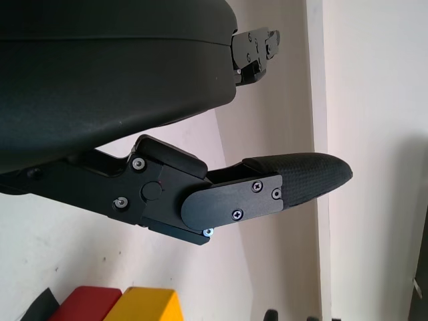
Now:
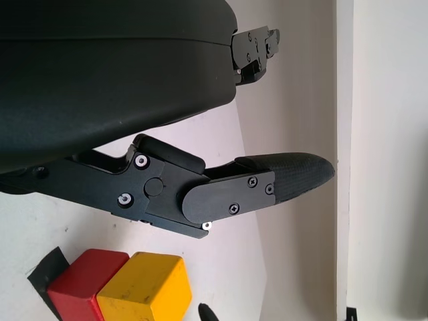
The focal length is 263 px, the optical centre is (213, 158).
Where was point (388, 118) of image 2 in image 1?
[357, 136]
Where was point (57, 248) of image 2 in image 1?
[48, 289]
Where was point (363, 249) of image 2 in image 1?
[343, 260]
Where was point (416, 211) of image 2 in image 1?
[388, 221]
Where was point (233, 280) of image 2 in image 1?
[220, 301]
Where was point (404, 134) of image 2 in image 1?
[371, 150]
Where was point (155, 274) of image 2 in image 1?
[150, 308]
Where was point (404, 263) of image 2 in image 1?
[382, 270]
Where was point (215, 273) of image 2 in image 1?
[202, 297]
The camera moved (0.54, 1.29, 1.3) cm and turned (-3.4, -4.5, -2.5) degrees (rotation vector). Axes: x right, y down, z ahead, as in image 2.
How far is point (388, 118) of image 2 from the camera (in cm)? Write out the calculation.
In image 1: (357, 136)
Lens distortion: small
Corrected for the turn = (357, 136) rotated by (3.4, 4.5, 2.5) degrees = (387, 126)
Parallax in y = 126 - 118 = 8 px, too small to triangulate
Estimated depth ≈ 48.7 cm
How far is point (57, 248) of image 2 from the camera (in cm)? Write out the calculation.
In image 1: (48, 289)
Lens distortion: small
Corrected for the turn = (48, 289) rotated by (3.4, 4.5, 2.5) degrees = (74, 259)
Parallax in x = 74 - 57 = 17 px
Pixels from centre = 74 - 213 = -139 px
Depth = (focal length * move right - pixels from centre * move ahead) / parallax = (263 * 0.54 - (-139) * 1.3) / 17 = (142.02 - (-180.7)) / 17 = 322.72 / 17 = 19.0 cm
